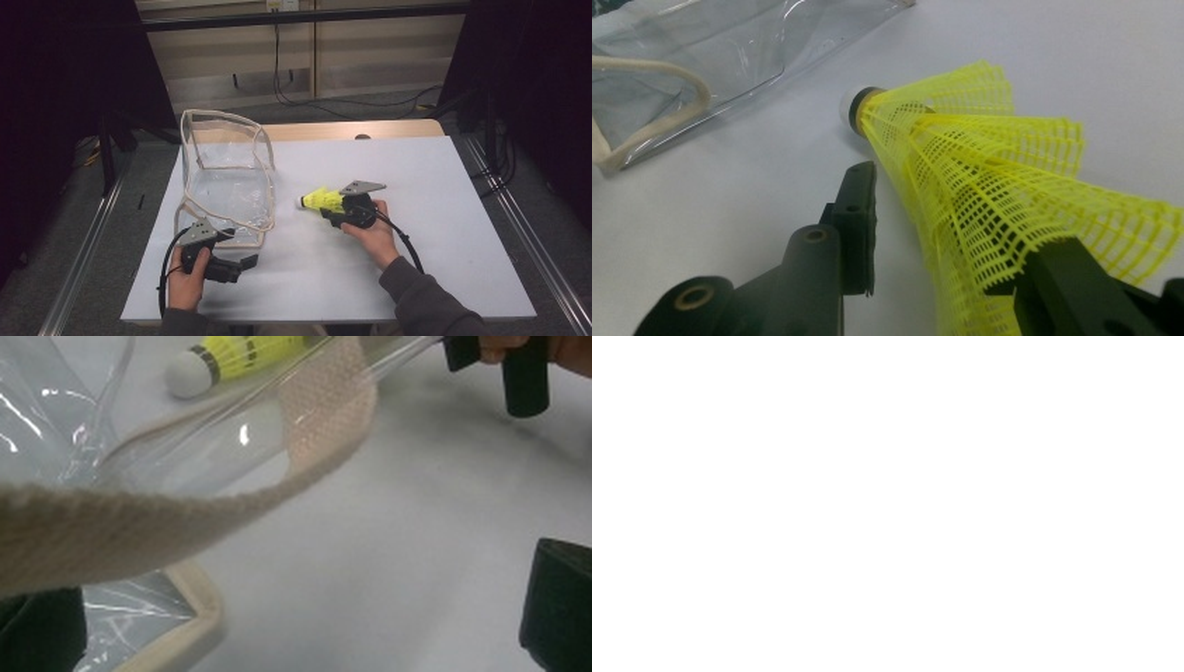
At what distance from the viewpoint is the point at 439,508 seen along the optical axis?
24.6 cm

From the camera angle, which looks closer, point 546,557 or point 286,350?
point 546,557

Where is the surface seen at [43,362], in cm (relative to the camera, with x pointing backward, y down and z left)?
(-25.4, -7.7, 13.7)

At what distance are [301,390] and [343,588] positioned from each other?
10.0 centimetres

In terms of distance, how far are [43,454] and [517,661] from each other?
21.4 centimetres

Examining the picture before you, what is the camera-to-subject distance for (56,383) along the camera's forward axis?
0.799ft

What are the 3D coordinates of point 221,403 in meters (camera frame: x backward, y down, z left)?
(-0.266, -0.055, 0.042)

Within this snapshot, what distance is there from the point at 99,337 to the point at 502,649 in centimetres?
27.0

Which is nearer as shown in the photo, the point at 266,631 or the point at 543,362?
the point at 266,631

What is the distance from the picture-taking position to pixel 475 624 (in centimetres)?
19.9

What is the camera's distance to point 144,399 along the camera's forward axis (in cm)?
25.2

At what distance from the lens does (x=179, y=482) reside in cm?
21.0

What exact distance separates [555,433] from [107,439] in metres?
0.28

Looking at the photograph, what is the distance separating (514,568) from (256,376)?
173mm

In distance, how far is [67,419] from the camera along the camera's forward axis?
0.23 meters

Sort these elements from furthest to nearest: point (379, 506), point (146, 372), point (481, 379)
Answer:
point (481, 379) → point (146, 372) → point (379, 506)

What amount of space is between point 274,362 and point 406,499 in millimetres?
113

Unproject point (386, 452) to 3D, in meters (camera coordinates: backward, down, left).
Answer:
(-0.268, -0.027, -0.048)

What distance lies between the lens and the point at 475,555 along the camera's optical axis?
0.23 meters

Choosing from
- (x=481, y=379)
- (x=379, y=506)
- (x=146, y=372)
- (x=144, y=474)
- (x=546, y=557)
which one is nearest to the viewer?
(x=546, y=557)

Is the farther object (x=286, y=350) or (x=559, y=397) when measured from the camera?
(x=559, y=397)

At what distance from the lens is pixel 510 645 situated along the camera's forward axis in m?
0.20

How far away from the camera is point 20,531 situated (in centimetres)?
3.8
